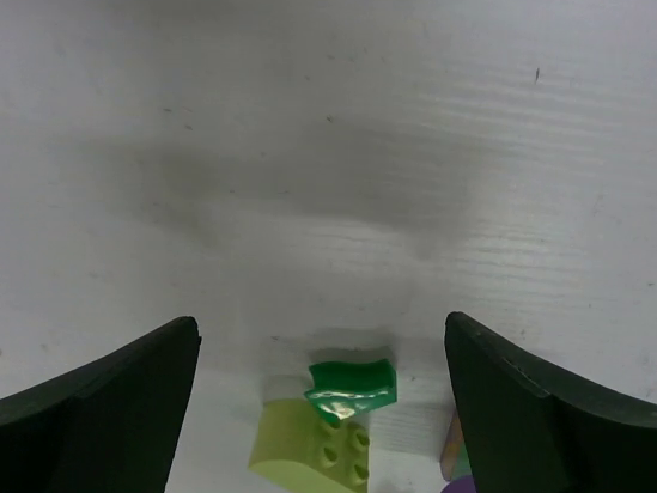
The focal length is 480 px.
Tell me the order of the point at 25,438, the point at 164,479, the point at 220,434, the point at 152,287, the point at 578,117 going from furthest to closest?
the point at 220,434 → the point at 152,287 → the point at 578,117 → the point at 164,479 → the point at 25,438

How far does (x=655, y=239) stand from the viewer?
0.156 metres

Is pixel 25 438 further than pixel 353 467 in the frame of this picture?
No

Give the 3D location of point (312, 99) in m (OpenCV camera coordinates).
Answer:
(-0.005, -0.044, 0.145)

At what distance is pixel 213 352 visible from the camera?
7.86 inches

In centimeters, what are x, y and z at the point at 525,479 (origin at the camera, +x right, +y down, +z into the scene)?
(3.7, 4.4, 8.5)

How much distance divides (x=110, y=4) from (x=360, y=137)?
0.081m

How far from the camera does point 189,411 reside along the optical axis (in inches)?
8.63

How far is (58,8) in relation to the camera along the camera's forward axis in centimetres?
13.8

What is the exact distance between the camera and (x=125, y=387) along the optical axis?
0.097 m

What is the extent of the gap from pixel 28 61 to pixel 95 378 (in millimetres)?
108

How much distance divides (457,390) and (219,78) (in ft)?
0.379

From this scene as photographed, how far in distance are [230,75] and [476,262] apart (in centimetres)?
10.2

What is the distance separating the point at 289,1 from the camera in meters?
0.132

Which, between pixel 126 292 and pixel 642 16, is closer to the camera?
pixel 642 16

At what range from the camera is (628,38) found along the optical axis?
0.421 feet

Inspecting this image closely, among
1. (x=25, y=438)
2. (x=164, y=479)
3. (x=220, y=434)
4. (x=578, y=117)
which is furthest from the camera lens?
(x=220, y=434)

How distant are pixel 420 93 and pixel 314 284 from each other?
7.7 centimetres

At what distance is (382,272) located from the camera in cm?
17.2

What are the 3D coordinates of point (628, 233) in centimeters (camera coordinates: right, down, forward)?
(10.1, -0.4, 15.6)

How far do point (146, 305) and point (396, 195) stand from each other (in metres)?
0.109

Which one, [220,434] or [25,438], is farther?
[220,434]

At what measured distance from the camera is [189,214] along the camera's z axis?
168 mm
